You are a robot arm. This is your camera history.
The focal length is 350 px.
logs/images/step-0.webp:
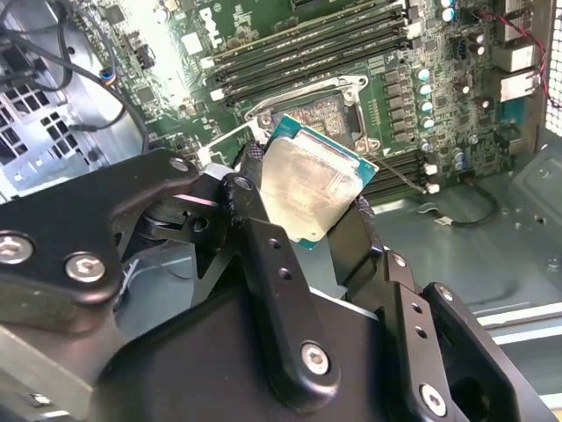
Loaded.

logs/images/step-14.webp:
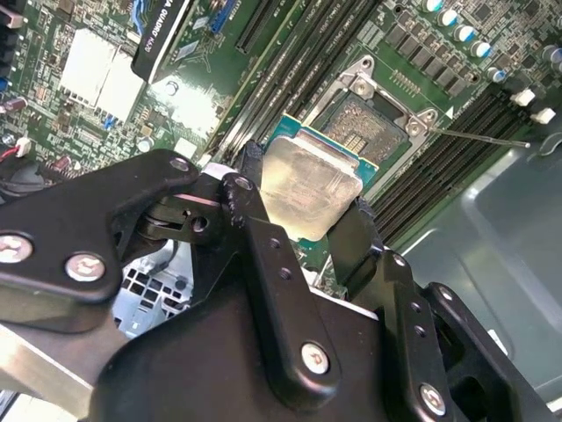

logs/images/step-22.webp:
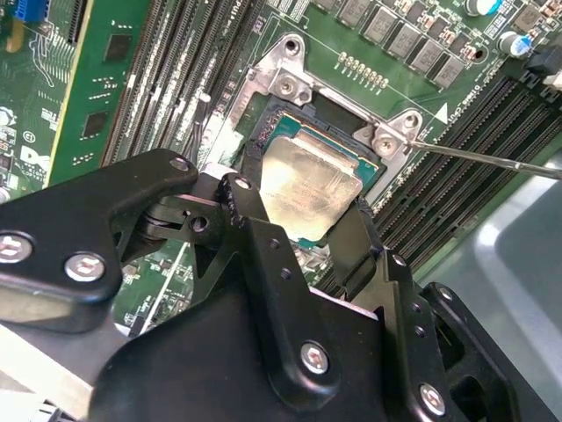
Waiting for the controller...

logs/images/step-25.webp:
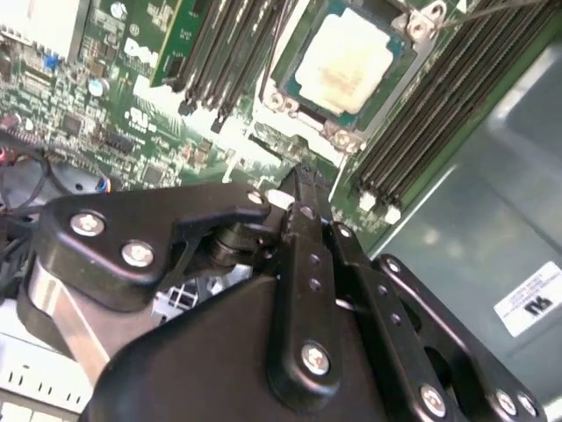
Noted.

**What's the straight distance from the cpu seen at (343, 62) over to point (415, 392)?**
169 mm

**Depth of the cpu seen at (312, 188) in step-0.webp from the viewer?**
143 mm

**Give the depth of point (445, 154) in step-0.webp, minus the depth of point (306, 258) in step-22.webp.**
130 mm

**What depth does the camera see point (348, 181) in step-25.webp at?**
234 mm

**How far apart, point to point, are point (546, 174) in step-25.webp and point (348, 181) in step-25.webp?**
108 mm

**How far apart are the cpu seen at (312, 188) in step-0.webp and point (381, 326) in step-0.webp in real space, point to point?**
67 mm

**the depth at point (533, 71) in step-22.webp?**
118 mm

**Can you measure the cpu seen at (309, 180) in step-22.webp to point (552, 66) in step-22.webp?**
90 mm

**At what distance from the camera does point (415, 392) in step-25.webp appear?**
65 mm

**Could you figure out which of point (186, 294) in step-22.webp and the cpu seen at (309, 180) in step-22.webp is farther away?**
point (186, 294) in step-22.webp

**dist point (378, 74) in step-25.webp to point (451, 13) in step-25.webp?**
47 mm

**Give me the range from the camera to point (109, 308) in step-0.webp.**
62 mm

